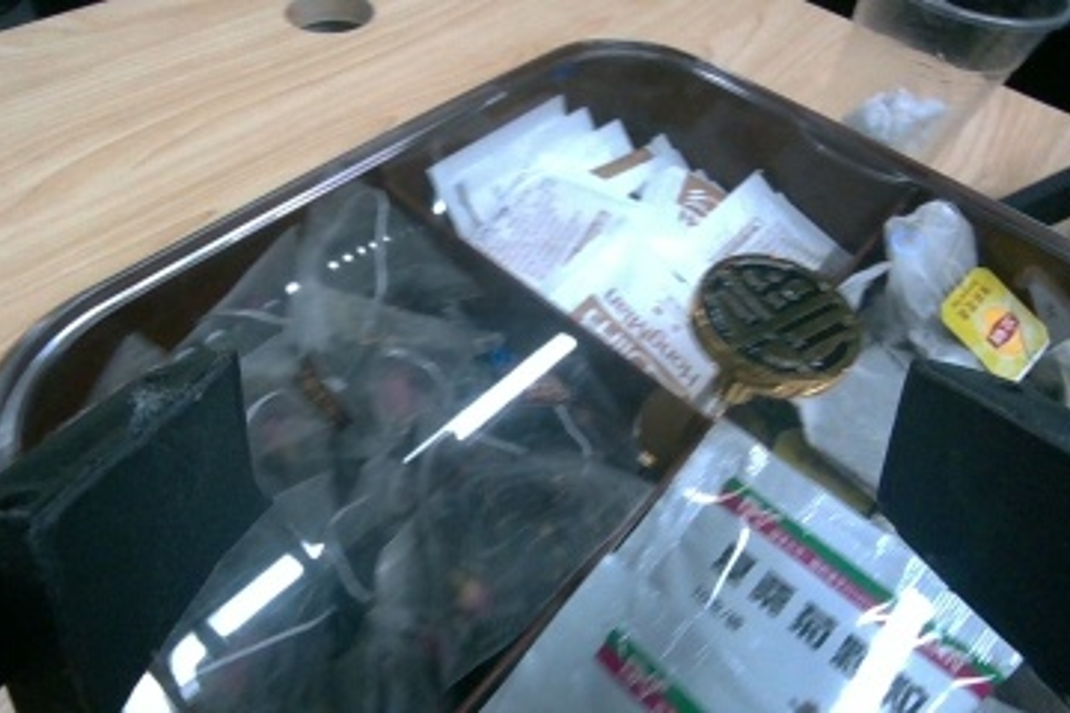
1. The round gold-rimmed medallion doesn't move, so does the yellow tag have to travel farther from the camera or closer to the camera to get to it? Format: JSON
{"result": "closer"}
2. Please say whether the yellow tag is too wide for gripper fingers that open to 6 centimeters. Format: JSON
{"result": false}
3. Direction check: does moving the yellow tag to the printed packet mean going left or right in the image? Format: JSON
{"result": "left"}
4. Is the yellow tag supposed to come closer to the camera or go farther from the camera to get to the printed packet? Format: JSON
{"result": "closer"}
